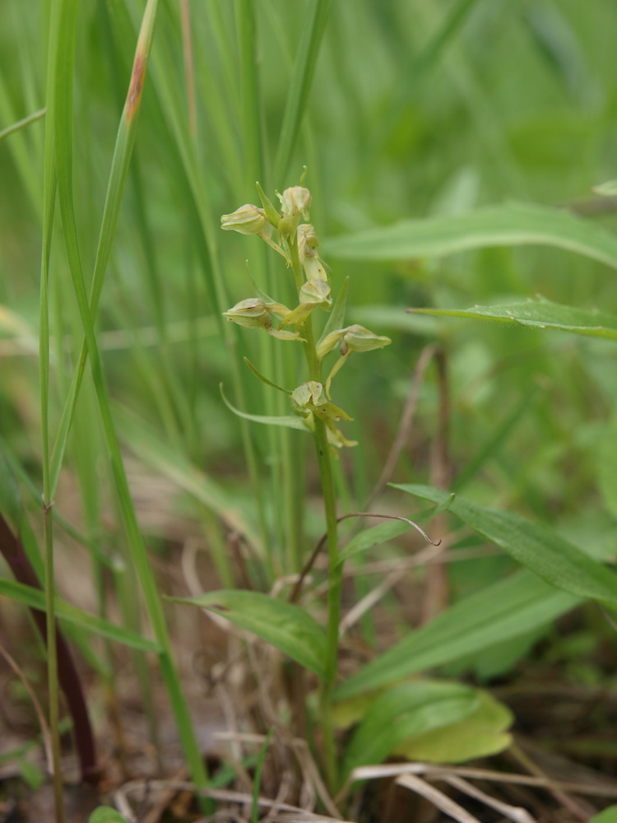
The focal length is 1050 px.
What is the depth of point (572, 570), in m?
0.181
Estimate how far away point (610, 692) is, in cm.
24.2
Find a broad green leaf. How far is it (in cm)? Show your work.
Pixel: (465, 630)
Edge pixels: (335, 693), (565, 592)
Span in pixels = sqrt((565 - 335)^2 + (693 - 592)^2) = 251 px
Physical span ≈ 4.9 cm
Depth = focal length * physical span / span in pixels = 1050 * 4.9 / 251 = 20.5 cm
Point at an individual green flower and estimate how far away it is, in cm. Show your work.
Pixel: (351, 341)
Edge pixels: (317, 345), (388, 337)
Span in pixels = sqrt((388 - 317)^2 + (345 - 337)^2) = 71 px
Physical span ≈ 1.1 cm
Depth = focal length * physical span / span in pixels = 1050 * 1.1 / 71 = 16.3 cm
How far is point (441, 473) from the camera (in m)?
0.253
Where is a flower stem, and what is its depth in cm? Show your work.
Pixel: (334, 547)
Edge pixels: (297, 247), (334, 786)
Span in pixels = sqrt((334 - 297)^2 + (786 - 247)^2) = 540 px
Physical span ≈ 9.1 cm
Depth = focal length * physical span / span in pixels = 1050 * 9.1 / 540 = 17.7 cm
